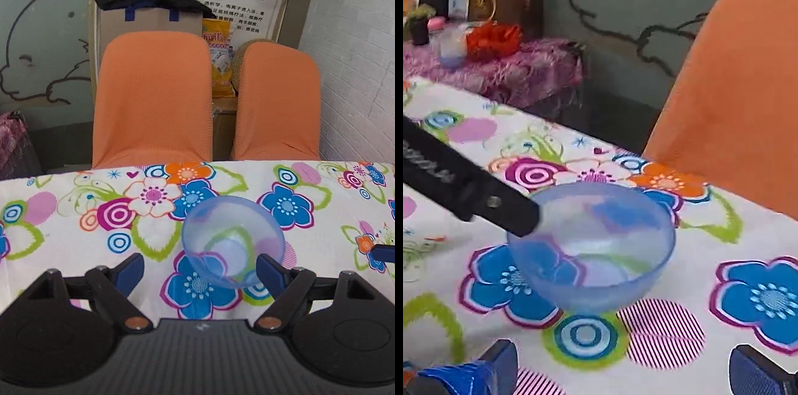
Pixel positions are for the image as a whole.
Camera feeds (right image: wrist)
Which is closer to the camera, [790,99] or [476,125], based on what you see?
[476,125]

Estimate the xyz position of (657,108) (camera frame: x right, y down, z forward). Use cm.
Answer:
(19.3, -30.7, 153.7)

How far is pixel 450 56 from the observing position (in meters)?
1.380

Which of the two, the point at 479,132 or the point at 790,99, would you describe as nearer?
the point at 479,132

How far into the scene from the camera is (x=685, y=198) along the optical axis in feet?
1.221

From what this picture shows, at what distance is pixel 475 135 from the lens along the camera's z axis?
18.03 inches

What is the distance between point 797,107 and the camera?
68.6 cm

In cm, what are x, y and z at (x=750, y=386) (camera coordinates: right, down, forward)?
(4.0, 5.1, 11.0)

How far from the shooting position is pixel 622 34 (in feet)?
4.902

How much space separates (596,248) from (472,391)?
8.89 inches

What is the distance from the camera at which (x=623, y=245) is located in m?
0.312

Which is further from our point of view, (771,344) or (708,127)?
(708,127)

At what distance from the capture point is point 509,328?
25.7cm

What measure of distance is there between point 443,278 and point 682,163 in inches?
24.62

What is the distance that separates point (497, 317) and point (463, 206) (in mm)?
126

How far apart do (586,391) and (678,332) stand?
0.068 meters

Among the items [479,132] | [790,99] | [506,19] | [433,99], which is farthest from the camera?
[506,19]

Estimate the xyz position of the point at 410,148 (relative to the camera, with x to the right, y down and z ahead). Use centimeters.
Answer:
(-6.4, -1.7, 14.3)

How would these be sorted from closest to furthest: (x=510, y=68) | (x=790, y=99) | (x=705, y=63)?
(x=790, y=99) → (x=705, y=63) → (x=510, y=68)

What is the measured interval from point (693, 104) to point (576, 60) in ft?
2.542

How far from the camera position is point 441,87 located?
56.6 cm

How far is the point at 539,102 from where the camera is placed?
4.649 feet

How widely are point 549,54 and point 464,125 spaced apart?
3.436ft
